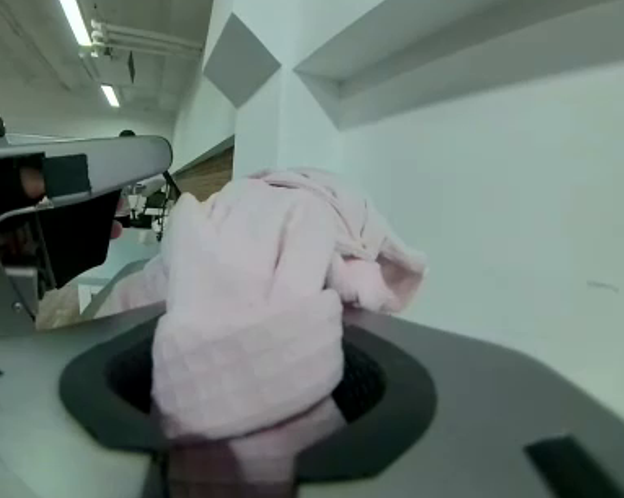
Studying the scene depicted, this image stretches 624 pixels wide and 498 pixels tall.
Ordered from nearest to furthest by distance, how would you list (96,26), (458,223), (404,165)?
(458,223), (404,165), (96,26)

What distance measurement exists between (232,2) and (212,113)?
1.16 m

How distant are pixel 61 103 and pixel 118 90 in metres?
1.71

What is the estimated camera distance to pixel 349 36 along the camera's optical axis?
389mm

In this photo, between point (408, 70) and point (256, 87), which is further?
point (256, 87)

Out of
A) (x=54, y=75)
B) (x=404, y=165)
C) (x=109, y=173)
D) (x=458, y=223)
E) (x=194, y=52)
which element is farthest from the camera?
(x=54, y=75)

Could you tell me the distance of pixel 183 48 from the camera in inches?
72.22

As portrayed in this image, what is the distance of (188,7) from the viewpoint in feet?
4.79

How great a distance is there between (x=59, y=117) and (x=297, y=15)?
19.575 feet

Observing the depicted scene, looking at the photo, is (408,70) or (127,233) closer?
(408,70)

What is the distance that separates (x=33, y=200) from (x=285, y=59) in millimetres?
651

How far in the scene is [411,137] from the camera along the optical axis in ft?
1.56

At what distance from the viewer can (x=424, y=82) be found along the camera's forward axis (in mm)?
420

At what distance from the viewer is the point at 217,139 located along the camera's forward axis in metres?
1.29

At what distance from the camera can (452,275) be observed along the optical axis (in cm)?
44.7

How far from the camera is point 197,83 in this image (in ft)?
6.63

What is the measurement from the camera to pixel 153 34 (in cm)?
153.2

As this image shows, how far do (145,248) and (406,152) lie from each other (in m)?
1.40

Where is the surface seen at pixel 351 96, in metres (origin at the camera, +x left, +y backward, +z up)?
(-0.123, -0.584, 0.395)

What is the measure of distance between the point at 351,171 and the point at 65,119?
607.6 cm

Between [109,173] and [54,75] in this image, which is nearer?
[109,173]

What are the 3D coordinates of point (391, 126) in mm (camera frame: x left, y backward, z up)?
(-189, -508, 261)

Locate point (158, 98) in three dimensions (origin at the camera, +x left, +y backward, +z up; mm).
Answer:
(2871, -3475, 2822)
